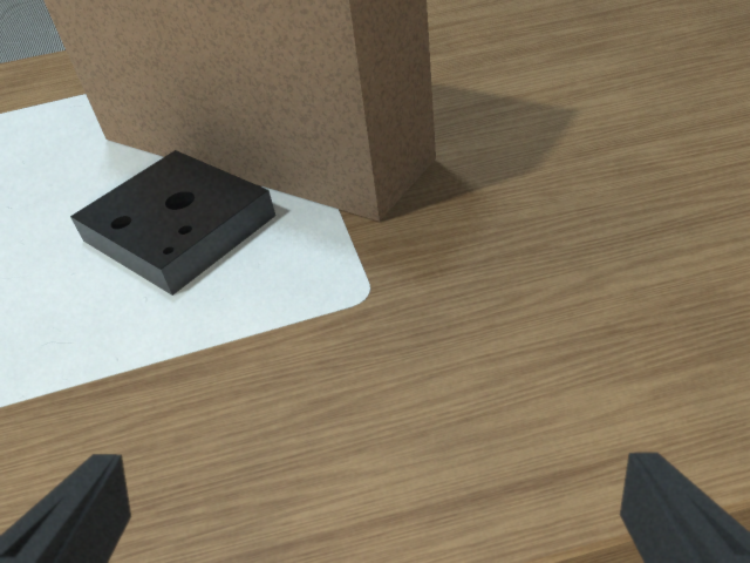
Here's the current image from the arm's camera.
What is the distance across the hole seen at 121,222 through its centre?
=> 1.1 cm
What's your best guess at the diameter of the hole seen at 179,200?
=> 1.6 cm
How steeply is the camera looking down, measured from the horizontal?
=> 43 deg
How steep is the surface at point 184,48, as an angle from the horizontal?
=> 90 deg
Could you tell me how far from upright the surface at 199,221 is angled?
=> 90 deg
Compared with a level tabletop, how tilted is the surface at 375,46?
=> 90 deg
